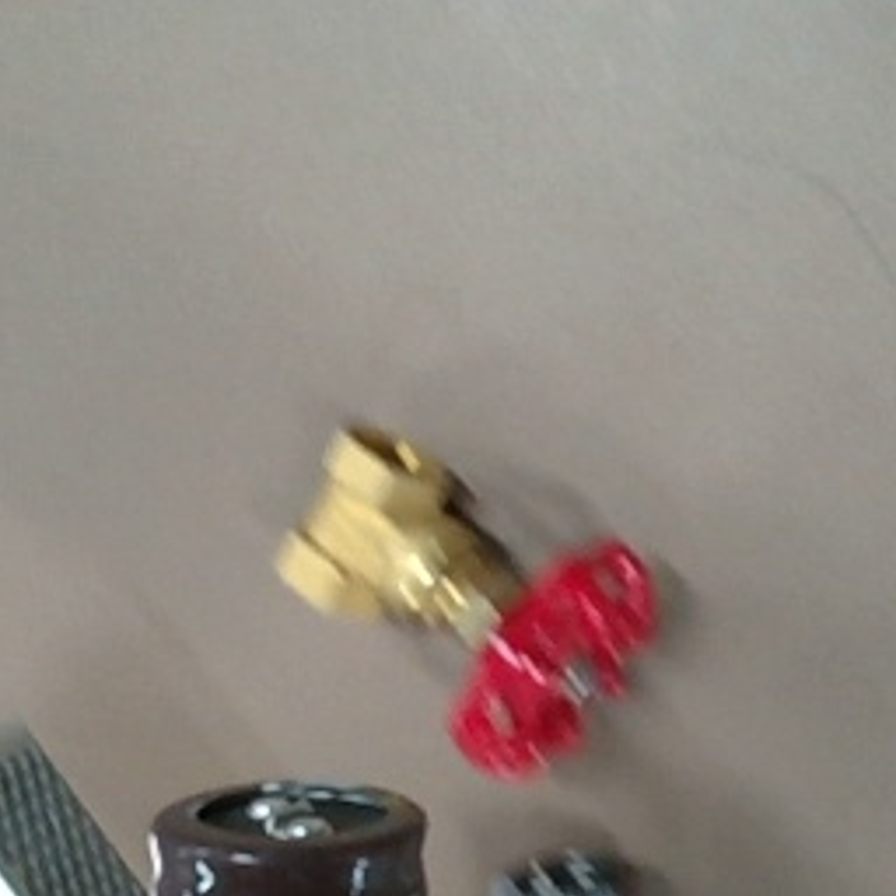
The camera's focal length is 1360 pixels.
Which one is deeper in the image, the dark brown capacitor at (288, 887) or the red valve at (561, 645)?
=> red valve
